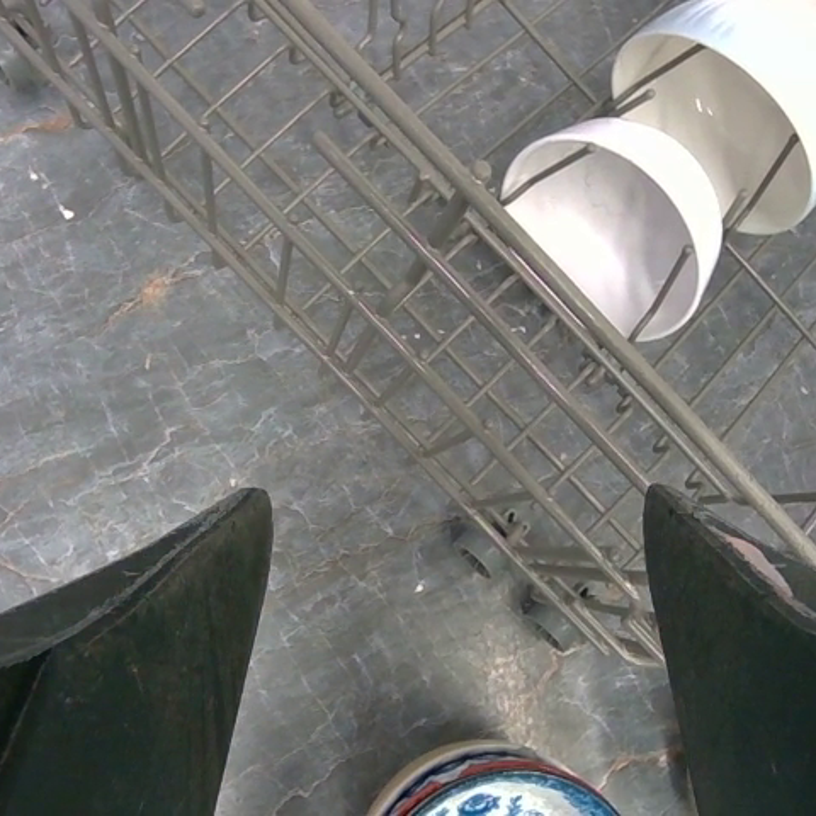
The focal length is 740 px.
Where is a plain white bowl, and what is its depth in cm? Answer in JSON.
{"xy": [614, 211], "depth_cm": 36.9}
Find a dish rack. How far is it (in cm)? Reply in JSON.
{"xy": [318, 123], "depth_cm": 40.5}
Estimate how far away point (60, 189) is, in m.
0.363
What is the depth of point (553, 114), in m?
0.446
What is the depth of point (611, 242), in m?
0.375
